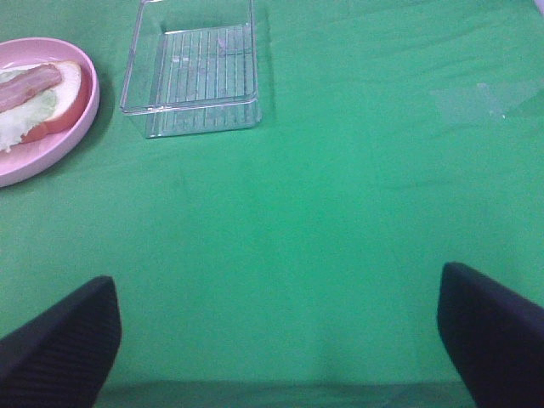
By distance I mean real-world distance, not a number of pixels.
* **distance between the spot at pixel (131, 291) and the spot at pixel (419, 262):** 23.5 cm
* **distance between the spot at pixel (332, 68) and the spot at pixel (425, 271):** 24.4 cm
* **distance between the spot at pixel (286, 23) and the spot at pixel (133, 346):** 39.3 cm
* **distant one of the spot at pixel (96, 348), the spot at pixel (131, 291):** The spot at pixel (131, 291)
* **the spot at pixel (332, 68) depth (from camera):** 46.9 cm
